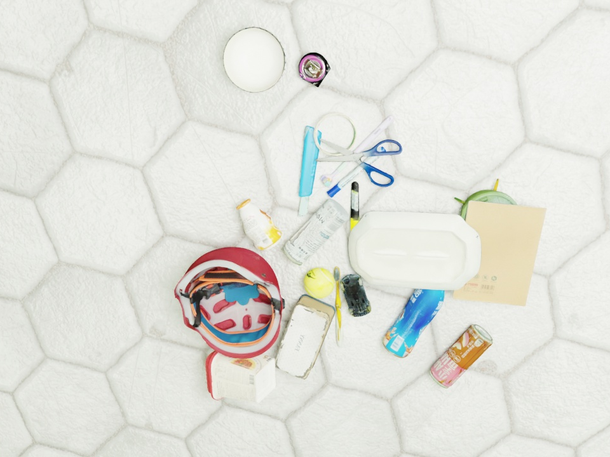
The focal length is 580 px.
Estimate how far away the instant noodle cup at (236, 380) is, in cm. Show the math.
Opposite edges: (206, 377), (276, 377)
Actual span ≈ 15.1 cm
Apparent span = 276 - 206 = 70 px
Depth = focal length × actual span / apparent span = 580 × 15.1 / 70 = 125.1 cm
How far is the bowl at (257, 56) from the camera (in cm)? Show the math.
Opposite edges: (253, 27), (253, 92)
Actual span ≈ 12.3 cm
Apparent span = 92 - 27 = 65 px
Depth = focal length × actual span / apparent span = 580 × 12.3 / 65 = 109.8 cm
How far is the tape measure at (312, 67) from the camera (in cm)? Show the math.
Opposite edges: (300, 60), (327, 75)
Actual span ≈ 5.8 cm
Apparent span = √((327 - 300)² + (75 - 60)²) = 31 px
Depth = focal length × actual span / apparent span = 580 × 5.8 / 31 = 108.5 cm
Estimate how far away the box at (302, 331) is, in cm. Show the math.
Opposite edges: (319, 300), (288, 374)
Actual span ≈ 17.4 cm
Apparent span = √((319 - 288)² + (374 - 300)²) = 80 px
Depth = focal length × actual span / apparent span = 580 × 17.4 / 80 = 126.2 cm
